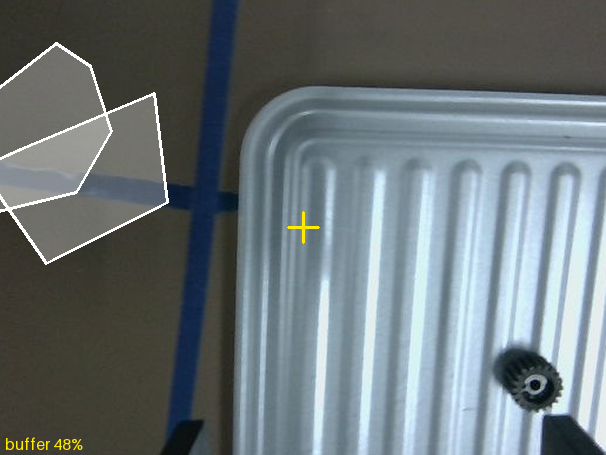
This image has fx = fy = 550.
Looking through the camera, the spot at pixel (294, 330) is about 21 centimetres away.
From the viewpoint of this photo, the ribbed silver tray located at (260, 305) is 21 centimetres away.
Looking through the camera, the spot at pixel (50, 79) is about 21 centimetres away.
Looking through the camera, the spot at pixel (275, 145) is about 20 centimetres away.
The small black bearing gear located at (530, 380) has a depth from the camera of 21 centimetres.
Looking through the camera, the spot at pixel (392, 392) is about 22 centimetres away.
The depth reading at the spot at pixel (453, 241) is 21 centimetres.
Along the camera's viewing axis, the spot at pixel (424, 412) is 22 centimetres out.
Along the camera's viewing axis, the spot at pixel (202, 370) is 23 centimetres out.
